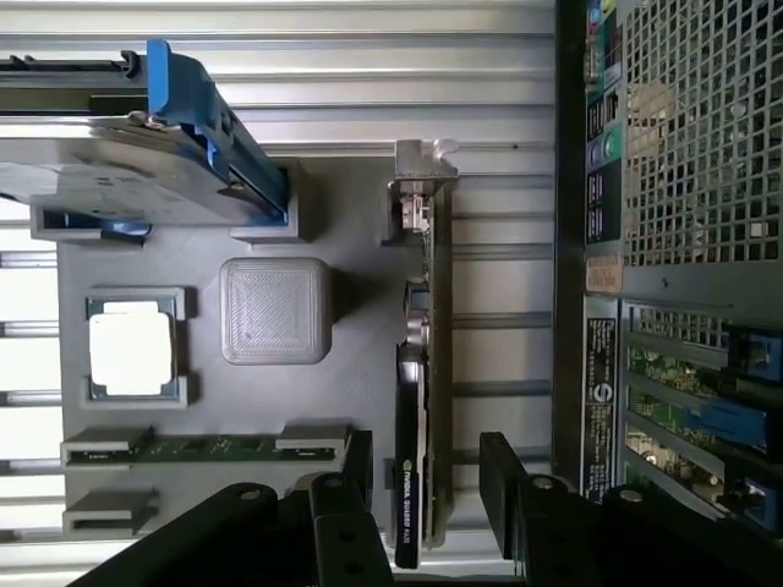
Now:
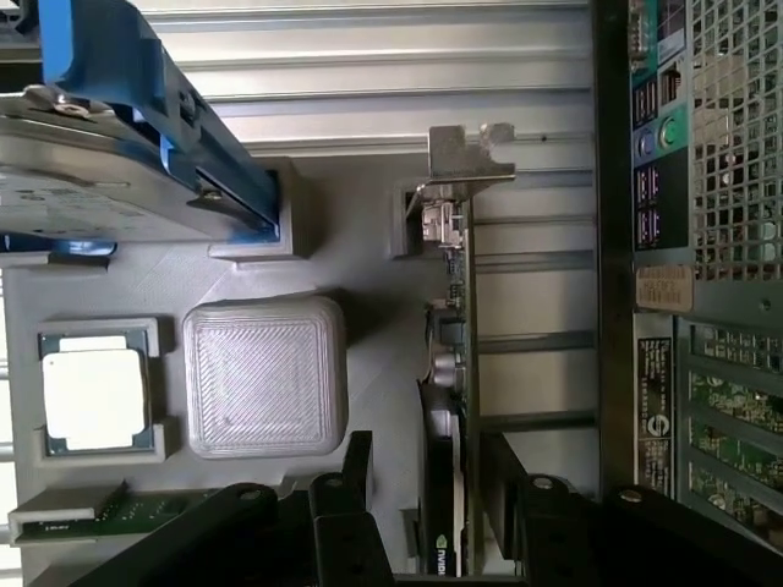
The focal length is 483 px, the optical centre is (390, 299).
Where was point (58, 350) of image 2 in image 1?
[102, 311]
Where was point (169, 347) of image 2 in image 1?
[193, 314]
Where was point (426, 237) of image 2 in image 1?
[405, 226]
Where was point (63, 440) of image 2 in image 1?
[103, 387]
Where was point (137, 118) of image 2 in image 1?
[197, 132]
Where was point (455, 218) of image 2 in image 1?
[424, 209]
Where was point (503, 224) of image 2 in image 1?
[479, 218]
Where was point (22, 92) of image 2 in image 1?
[127, 115]
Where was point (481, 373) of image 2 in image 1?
[454, 345]
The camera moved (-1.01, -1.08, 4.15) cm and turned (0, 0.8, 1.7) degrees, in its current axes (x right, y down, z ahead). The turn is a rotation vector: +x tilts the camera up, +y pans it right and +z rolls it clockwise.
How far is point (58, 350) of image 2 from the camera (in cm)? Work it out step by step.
Match in image 1: (102, 311)
Lens distortion: small
Corrected for the turn = (102, 311) rotated by (0, -0.8, -1.7) degrees = (93, 320)
Disparity in x = 93 - 58 = 35 px
Pixels from centre = 93 - 390 = -297 px
Depth = (focal length · move right - pixels from centre · move ahead) / disparity = (483 · (-1.01) - (-297) · 4.15) / 35 = (-487.83 - (-1232.55)) / 35 = 744.72 / 35 = 21.3 cm
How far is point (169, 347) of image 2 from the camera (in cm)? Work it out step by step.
Match in image 1: (193, 314)
Lens distortion: small
Corrected for the turn = (193, 314) rotated by (0, -0.8, -1.7) degrees = (186, 320)
Disparity in y = 320 - 347 = -27 px
Pixels from centre = 320 - 299 = 21 px
Depth = (focal length · move down - pixels from centre · move ahead) / disparity = (483 · (-1.08) - 21 · 4.15) / (-27) = (-521.64 - 87.15) / (-27) = -608.79 / (-27) = 22.5 cm
